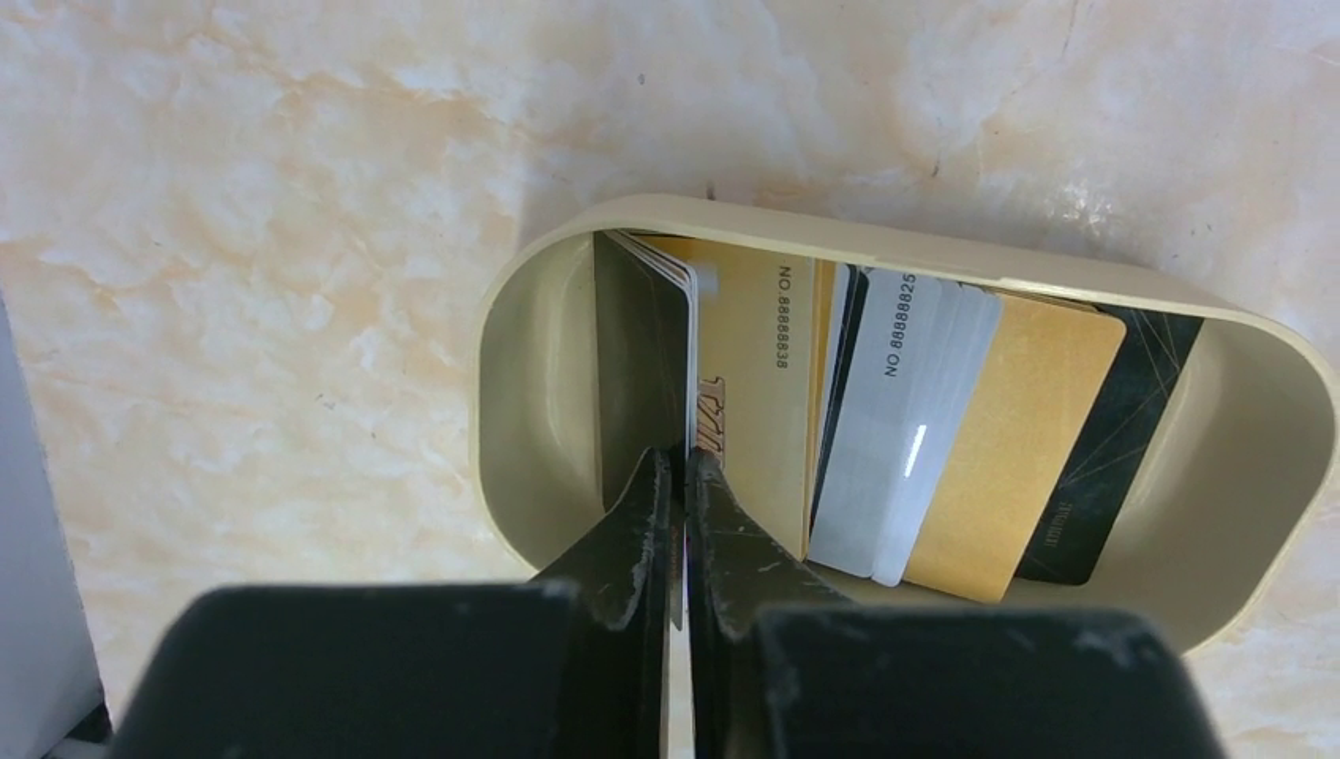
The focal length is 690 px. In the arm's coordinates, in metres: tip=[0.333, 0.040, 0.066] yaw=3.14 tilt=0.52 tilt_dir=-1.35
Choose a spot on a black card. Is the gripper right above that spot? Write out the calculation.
Black card: pixel (1119, 427)
Where the gripper would land: (691, 429)
Error right in the picture ≈ 0.109 m
Error up in the picture ≈ -0.003 m
Picture right, in the arm's axes = (cos(yaw), sin(yaw)) = (cos(3.14), sin(3.14)) = (-1.000, 0.002)
Picture up, in the arm's axes = (-sin(yaw), cos(yaw)) = (-0.002, -1.000)
Move = error right × picture right + error up × picture up = 0.109 × (-1.000, 0.002) + (-0.003) × (-0.002, -1.000) = (-0.109, 0.003) m
Goal = tip + move = (0.333, 0.040) + (-0.109, 0.003) = (0.224, 0.043) m
Distance to move = √((-0.109)² + 0.003²) = 0.109 m
Lined up (within 0.02 m)? 0.109 ≥ 0.02, so no
